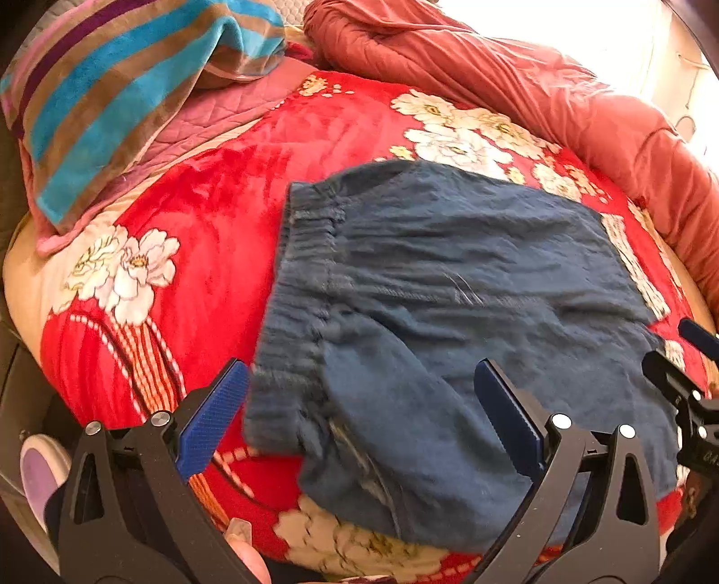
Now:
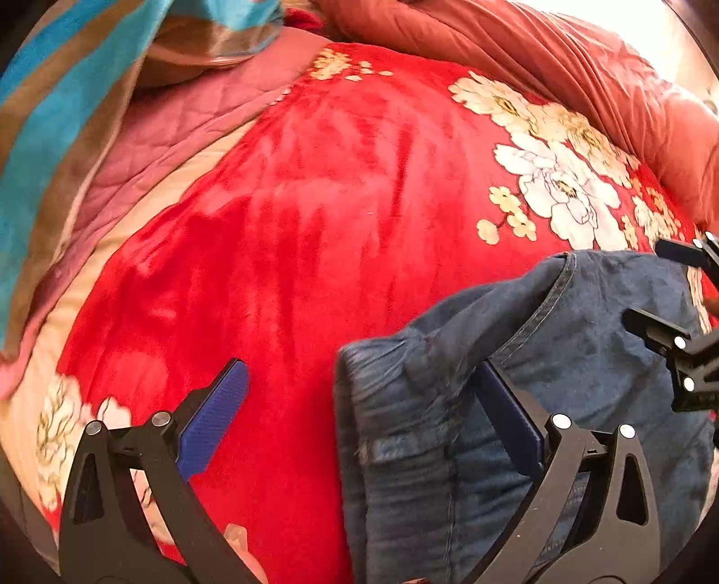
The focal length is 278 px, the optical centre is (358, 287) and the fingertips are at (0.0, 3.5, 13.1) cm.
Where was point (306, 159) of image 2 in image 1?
[288, 133]
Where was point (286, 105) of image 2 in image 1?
[280, 109]
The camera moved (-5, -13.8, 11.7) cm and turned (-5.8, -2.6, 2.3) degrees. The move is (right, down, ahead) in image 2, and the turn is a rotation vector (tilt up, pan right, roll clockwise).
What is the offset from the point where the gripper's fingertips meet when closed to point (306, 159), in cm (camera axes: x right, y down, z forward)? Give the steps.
In image 1: (288, 133)
Lens distortion: too large to triangulate
Depth: about 18.8 cm
Right of the camera: about -3.9 cm
Down from the camera: about -9.5 cm
From the fingertips = (right, down, depth) - fingertips = (-3.9, -9.5, 18.8) - (0.0, 3.5, 13.1) = (-3.9, -13.0, 5.7) cm
Between the fingers? no
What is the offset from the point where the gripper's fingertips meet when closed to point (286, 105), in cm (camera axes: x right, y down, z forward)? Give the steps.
In image 1: (280, 109)
Lens distortion: too large to triangulate
Depth: about 24.3 cm
Right of the camera: about -7.8 cm
Down from the camera: about -19.5 cm
From the fingertips = (right, down, depth) - fingertips = (-7.8, -19.5, 24.3) - (0.0, 3.5, 13.1) = (-7.8, -23.0, 11.2) cm
Between the fingers? no
